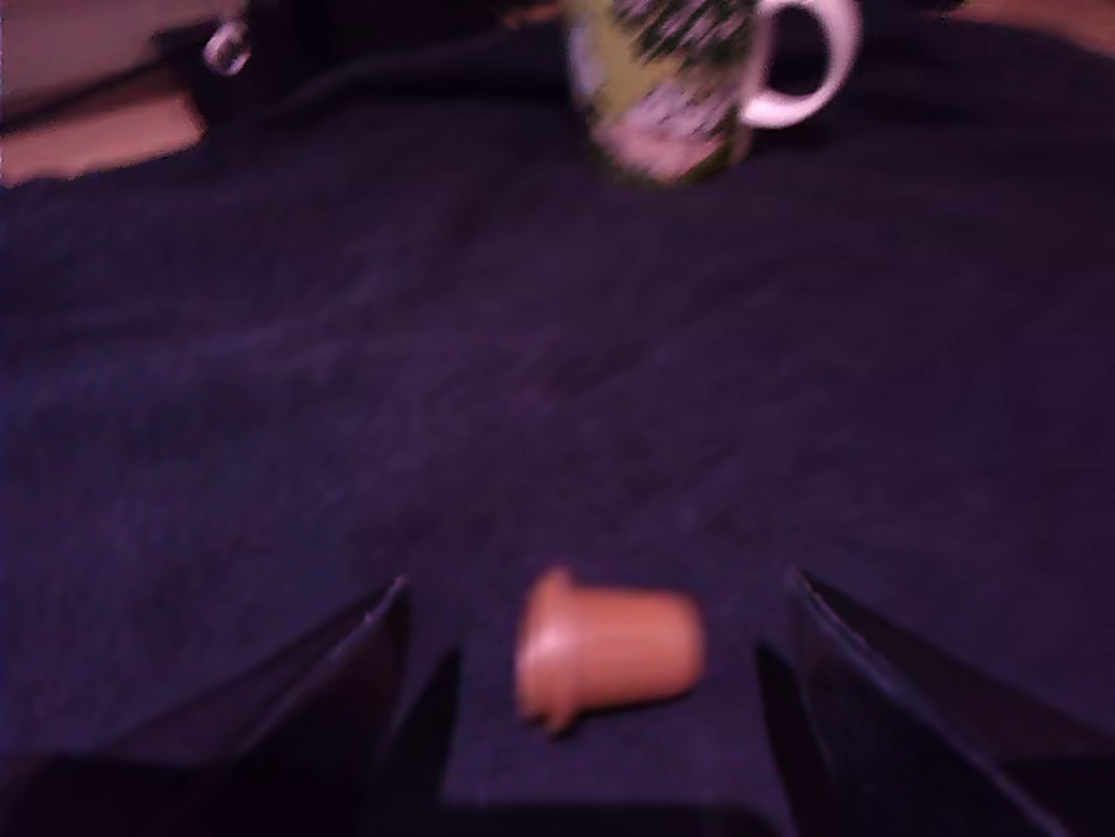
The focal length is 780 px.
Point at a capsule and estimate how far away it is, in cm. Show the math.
Position in the image: (610, 651)
Opposite edges: (517, 642), (697, 681)
Span in the image = √((697 - 517)² + (681 - 642)²) = 184 px
Physical span ≈ 3.8 cm
Distance = focal length · physical span / span in the image = 780 · 3.8 / 184 = 16.1 cm
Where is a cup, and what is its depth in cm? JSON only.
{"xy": [671, 89], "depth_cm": 28.6}
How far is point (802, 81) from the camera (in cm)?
33.0
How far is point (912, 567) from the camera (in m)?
0.18
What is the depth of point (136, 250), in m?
0.29
